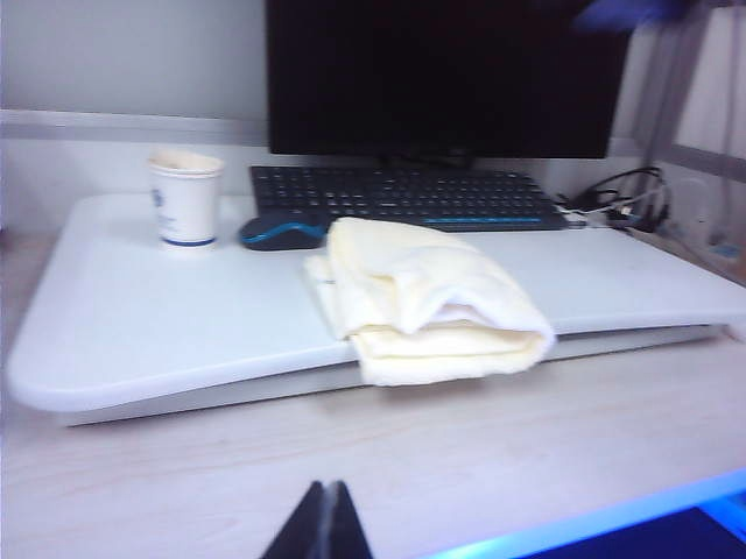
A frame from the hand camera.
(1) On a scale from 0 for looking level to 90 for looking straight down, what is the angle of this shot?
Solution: 23°
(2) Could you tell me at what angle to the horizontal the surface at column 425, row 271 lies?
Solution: 6°
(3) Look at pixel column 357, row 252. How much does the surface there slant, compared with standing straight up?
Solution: 65°
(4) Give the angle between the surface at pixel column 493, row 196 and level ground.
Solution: 18°
